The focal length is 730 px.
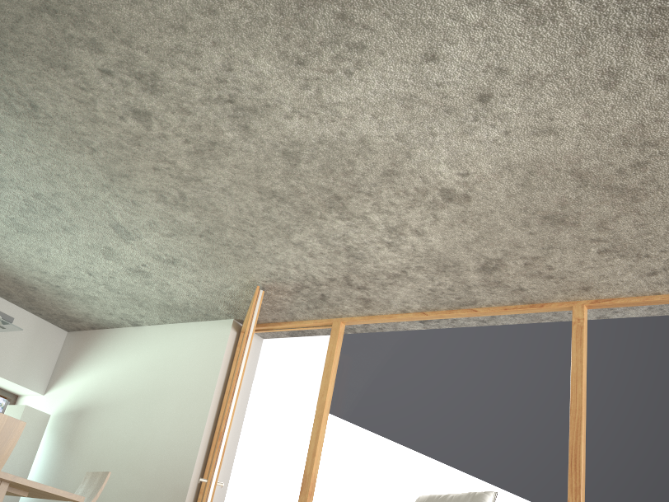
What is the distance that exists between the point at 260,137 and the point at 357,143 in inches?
20.2

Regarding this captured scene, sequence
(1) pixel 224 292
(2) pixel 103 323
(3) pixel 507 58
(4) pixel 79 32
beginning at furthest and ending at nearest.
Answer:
(2) pixel 103 323 > (1) pixel 224 292 > (4) pixel 79 32 > (3) pixel 507 58

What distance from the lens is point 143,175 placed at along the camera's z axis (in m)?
4.37

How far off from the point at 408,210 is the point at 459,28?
4.74 ft

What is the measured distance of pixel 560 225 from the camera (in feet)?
13.2

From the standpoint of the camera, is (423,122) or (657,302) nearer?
(423,122)

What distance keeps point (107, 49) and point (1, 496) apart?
2755 mm

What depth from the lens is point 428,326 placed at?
5.34m

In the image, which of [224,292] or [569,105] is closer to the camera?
[569,105]

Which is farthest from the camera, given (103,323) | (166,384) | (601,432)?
(103,323)

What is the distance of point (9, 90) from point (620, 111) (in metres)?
3.04

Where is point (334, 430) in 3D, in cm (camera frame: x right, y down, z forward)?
(0, 130, 533)

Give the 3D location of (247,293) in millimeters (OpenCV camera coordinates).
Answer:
(-675, 326, 5678)

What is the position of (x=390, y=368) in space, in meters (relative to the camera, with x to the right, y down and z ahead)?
(0.41, 0.86, 5.34)

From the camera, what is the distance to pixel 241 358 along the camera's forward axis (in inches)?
206

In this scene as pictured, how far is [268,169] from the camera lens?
13.3 feet

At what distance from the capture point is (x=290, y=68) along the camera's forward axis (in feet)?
10.8

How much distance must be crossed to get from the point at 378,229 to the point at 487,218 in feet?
2.24

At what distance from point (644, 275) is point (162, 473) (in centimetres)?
386

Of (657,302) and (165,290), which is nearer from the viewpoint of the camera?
(657,302)

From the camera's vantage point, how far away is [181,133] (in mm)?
3913

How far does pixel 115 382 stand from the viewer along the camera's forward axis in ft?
21.8

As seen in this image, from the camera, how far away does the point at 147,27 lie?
323 cm
